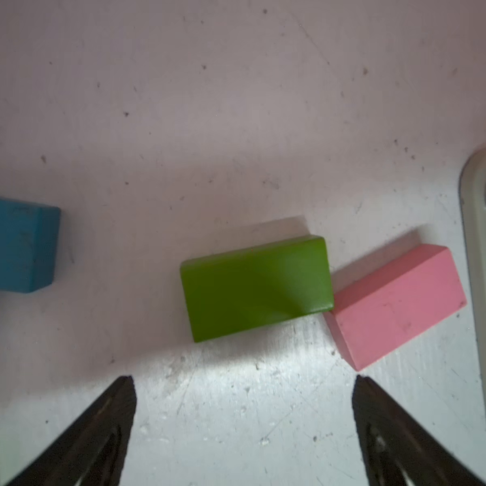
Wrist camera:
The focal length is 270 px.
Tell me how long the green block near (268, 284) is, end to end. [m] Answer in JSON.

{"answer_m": 0.058}

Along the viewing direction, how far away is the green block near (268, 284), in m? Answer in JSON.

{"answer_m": 0.107}

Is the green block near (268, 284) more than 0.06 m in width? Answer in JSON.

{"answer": false}

